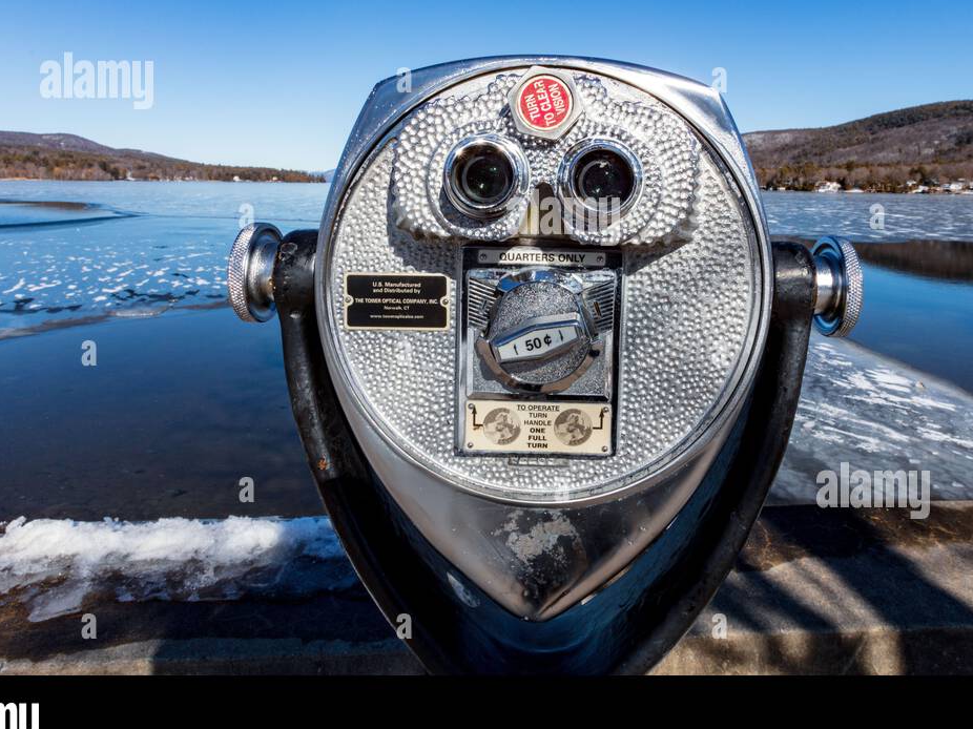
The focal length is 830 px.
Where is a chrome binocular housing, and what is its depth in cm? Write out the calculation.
Position in the image: (540, 356)
Endpoints: (540, 56), (545, 668)
Apparent size = √((545 - 540)² + (668 - 56)²) = 612 px
Actual size ≈ 33.3 cm
Distance from the camera = focal length × actual size / apparent size = 830 × 33.3 / 612 = 45.2 cm
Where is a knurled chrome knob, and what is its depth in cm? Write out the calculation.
Position in the image: (836, 286)
Endpoints: (835, 236), (837, 336)
Apparent size = √((837 - 835)² + (336 - 236)²) = 100 px
Actual size ≈ 6.0 cm
Distance from the camera = focal length × actual size / apparent size = 830 × 6.0 / 100 = 49.8 cm
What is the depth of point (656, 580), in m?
0.48
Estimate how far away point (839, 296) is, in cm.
49.1
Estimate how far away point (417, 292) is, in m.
0.44
